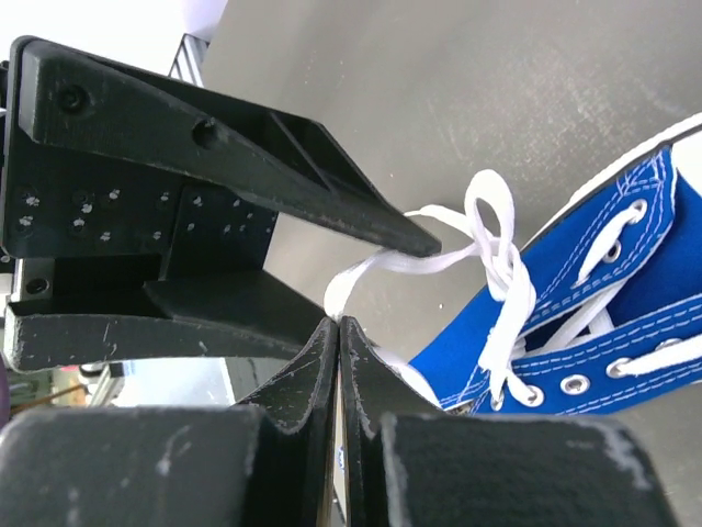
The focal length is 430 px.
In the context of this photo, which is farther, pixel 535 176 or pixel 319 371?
pixel 535 176

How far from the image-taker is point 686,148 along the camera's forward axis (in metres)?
0.152

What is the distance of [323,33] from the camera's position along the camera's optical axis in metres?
0.368

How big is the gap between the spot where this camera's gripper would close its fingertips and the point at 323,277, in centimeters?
21.7

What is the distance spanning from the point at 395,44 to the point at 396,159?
8.3 centimetres

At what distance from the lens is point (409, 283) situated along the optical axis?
0.966 ft

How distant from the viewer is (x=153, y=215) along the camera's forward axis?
15.0 cm

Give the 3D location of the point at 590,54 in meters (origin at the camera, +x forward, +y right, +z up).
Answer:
(0.209, 0.118, 0.105)

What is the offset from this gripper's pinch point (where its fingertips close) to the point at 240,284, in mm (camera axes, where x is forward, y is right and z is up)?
(31, -42, 13)

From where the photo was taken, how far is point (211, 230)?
0.171m

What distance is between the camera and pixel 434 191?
10.97 inches

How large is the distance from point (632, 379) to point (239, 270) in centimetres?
16.0

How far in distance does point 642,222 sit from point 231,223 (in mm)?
158

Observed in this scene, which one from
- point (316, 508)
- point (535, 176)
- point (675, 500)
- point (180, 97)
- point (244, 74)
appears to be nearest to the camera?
point (316, 508)

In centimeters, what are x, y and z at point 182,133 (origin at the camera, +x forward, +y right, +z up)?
(11.9, -4.7, 3.7)

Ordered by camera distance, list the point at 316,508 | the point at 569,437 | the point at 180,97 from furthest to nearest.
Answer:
the point at 180,97, the point at 316,508, the point at 569,437

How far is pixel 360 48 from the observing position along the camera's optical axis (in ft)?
1.092

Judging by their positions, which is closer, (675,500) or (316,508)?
(316,508)

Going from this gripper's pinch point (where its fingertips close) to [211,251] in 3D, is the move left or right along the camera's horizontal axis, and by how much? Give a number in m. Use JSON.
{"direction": "left", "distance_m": 0.054}

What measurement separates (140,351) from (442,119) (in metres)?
0.221

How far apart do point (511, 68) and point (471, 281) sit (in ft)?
0.404

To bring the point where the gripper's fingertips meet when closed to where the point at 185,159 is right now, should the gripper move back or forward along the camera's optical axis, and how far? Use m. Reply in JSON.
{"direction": "back", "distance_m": 0.027}

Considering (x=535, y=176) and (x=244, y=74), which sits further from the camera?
(x=244, y=74)

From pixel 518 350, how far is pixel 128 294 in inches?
5.80

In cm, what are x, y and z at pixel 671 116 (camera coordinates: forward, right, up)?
(18.5, 14.0, 6.5)

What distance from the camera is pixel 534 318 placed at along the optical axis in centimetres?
17.2

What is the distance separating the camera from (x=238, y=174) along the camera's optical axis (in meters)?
0.127
